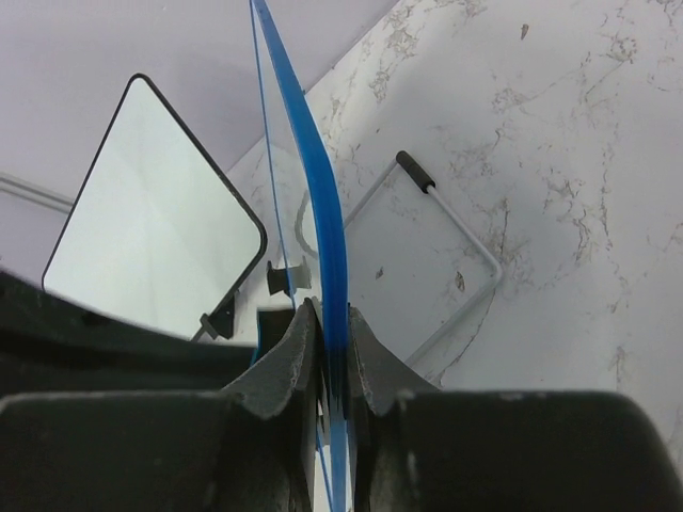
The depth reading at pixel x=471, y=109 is 29 cm.
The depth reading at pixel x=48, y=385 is 14 cm.
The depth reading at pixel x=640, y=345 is 16 cm.
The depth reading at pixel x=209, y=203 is 47 cm.
